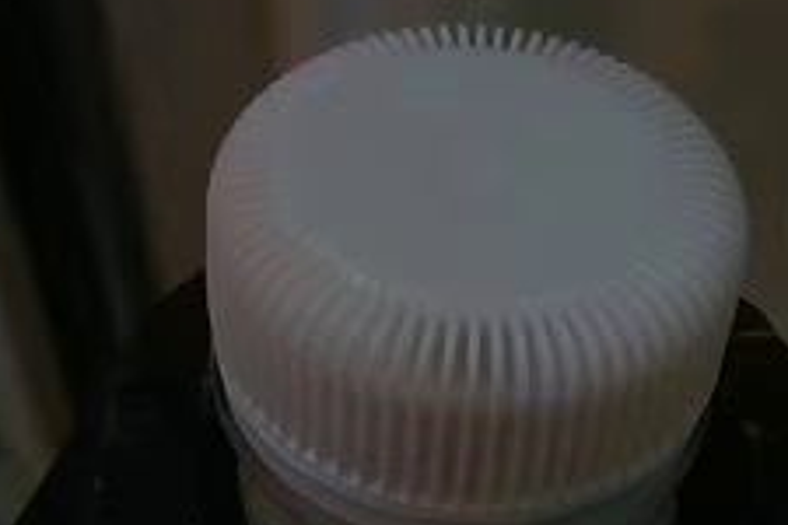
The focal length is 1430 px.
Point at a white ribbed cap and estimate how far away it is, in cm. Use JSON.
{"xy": [474, 229], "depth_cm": 7.0}
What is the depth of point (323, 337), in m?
0.07
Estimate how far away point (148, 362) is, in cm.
8.0
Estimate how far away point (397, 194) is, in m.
0.07
